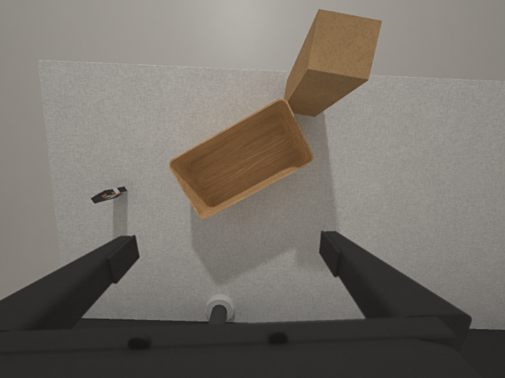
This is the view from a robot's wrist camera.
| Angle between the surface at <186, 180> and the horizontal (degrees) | 90 |
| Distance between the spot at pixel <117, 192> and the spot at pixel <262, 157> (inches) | 16.0 |
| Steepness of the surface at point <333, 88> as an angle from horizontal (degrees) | 90 |
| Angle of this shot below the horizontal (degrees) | 82 |
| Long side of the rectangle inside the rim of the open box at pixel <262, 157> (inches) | 11.1 |
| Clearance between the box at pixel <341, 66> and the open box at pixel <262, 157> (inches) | 0.6 |
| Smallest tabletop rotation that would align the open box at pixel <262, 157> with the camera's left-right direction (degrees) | 28 |
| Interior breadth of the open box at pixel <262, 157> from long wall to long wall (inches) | 5.7 |
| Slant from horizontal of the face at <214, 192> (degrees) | 0 |
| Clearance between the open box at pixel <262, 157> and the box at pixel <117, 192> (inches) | 7.7 |
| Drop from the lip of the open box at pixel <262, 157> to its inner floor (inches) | 5.2 |
